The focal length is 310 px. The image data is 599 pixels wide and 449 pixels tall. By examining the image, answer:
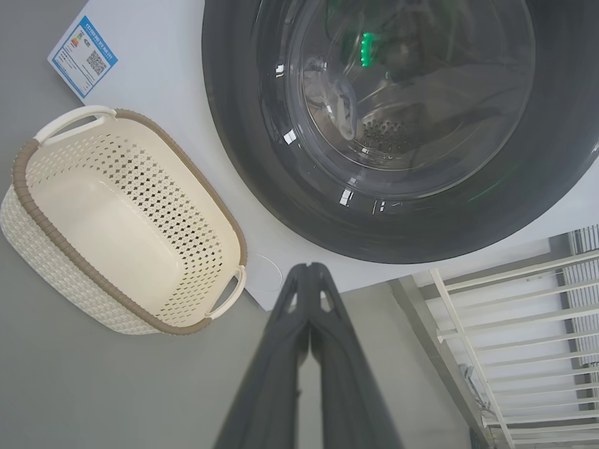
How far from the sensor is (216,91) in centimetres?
37.8

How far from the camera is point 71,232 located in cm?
42.7

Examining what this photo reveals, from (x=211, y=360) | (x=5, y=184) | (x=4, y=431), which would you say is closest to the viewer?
(x=4, y=431)

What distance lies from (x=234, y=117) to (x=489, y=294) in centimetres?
160.6

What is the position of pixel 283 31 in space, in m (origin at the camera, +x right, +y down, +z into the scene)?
(-0.019, -0.228, 0.351)

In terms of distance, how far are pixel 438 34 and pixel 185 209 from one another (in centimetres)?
44.3

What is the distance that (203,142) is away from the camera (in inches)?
18.08

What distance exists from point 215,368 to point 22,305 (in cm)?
29.9

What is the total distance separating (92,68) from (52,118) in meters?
0.09

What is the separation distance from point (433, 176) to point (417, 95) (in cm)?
11.3

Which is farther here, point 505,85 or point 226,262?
point 226,262

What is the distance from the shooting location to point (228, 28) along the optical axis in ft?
1.11

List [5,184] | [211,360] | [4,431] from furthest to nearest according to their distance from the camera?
1. [211,360]
2. [5,184]
3. [4,431]

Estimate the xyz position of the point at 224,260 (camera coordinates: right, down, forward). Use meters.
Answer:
(-0.121, 0.060, 0.507)

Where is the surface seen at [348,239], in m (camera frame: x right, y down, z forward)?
(0.073, 0.023, 0.444)

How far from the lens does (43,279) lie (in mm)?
377

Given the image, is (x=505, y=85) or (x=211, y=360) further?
(x=211, y=360)

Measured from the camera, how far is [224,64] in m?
0.36

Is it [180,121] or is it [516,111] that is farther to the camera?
[180,121]

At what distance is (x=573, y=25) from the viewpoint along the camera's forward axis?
0.26 metres

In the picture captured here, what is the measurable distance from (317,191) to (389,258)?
0.475ft

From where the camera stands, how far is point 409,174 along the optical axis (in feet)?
1.42

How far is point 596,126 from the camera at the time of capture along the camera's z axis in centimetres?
28.5
